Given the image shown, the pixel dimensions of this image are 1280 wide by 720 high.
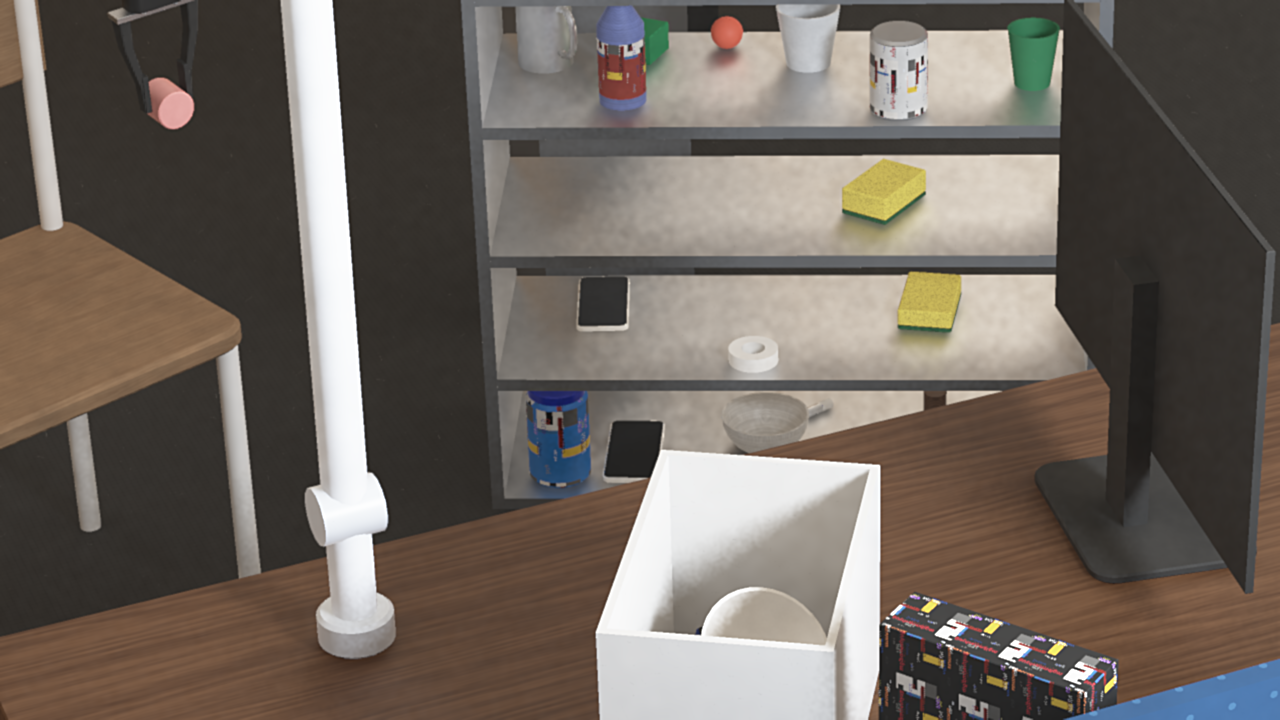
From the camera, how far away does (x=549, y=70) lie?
4.611 metres

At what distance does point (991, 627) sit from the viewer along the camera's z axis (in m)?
2.824

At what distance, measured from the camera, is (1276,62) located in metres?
5.931

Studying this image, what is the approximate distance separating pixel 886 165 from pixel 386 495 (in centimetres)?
82.2

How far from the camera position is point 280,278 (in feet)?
17.592

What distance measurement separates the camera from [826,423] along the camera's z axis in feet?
16.056

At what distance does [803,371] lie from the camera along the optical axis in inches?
183.01

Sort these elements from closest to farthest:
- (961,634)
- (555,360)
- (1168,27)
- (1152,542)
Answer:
(961,634)
(1152,542)
(555,360)
(1168,27)

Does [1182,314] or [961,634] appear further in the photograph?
[1182,314]

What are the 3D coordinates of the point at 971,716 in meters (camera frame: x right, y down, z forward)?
(0.268, 0.288, 2.819)

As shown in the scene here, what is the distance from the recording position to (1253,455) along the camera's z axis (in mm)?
3098

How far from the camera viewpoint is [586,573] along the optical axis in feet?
11.155

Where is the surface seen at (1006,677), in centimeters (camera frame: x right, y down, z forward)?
(29.2, 25.3, 277.9)

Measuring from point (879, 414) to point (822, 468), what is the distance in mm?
1780

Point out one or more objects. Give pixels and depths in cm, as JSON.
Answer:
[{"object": "monitor", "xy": [1156, 333], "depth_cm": 332.7}]

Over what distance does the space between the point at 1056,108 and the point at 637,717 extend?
1.727 metres

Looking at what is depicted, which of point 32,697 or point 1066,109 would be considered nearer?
point 32,697

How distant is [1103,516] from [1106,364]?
0.528 ft
